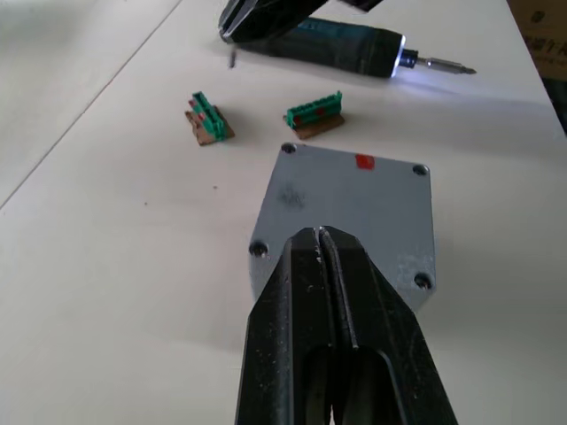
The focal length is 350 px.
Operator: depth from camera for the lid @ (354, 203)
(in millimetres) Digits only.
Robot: 164
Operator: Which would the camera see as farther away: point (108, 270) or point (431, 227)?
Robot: point (108, 270)
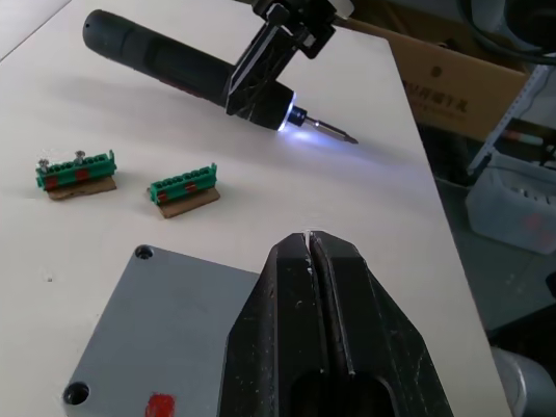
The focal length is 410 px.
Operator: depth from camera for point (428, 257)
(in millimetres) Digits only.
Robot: 302
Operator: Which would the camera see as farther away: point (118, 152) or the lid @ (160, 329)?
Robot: point (118, 152)
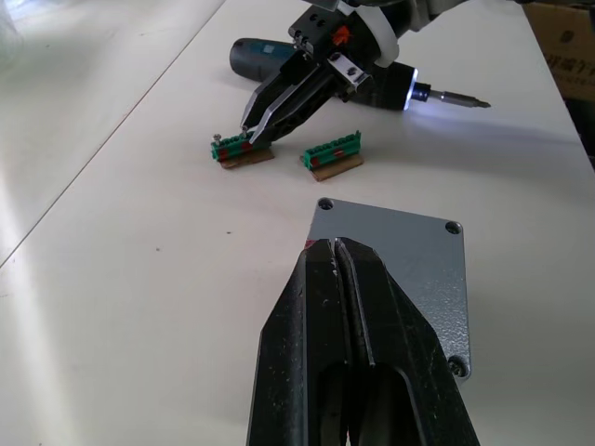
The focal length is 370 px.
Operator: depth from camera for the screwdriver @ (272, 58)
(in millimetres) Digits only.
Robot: 327
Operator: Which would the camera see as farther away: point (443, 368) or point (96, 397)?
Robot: point (96, 397)
